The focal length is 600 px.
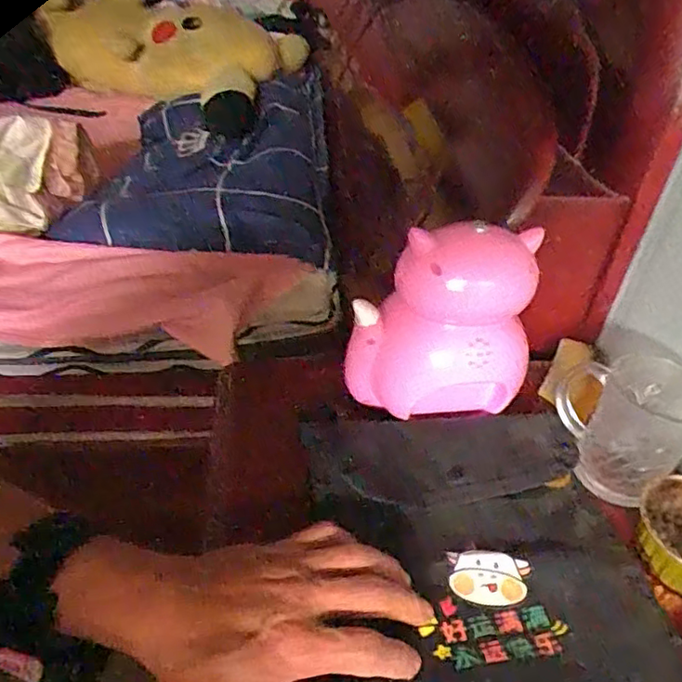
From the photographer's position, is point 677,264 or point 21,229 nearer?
point 677,264

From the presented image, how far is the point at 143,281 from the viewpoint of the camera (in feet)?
2.304

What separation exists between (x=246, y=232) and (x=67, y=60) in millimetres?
663

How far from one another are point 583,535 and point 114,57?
112.2 cm

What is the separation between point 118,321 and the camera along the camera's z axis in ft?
2.221

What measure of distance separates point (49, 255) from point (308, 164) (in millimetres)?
368

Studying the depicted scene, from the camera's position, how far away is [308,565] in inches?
13.31

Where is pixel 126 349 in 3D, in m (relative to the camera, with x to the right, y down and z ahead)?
(-0.237, 0.010, 0.666)

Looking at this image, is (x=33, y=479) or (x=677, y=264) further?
(x=33, y=479)

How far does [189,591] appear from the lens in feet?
1.042

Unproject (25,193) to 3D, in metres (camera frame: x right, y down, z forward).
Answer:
(-0.410, -0.192, 0.783)

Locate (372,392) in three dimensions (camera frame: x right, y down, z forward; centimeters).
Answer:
(2.4, 3.9, 45.9)

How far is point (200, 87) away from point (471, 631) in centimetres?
105.2

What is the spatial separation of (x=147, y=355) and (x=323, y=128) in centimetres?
58.3

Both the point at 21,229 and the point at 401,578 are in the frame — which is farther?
the point at 21,229

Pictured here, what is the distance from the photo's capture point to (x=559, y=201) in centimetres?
50.0

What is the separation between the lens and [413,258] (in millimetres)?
398

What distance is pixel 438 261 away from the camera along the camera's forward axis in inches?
15.59

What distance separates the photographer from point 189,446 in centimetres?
69.9

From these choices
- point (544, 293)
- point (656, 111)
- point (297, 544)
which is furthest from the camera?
point (544, 293)

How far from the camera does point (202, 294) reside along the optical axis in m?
0.696

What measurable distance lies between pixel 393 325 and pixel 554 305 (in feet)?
0.742

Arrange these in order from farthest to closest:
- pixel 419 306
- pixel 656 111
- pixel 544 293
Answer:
pixel 544 293, pixel 656 111, pixel 419 306
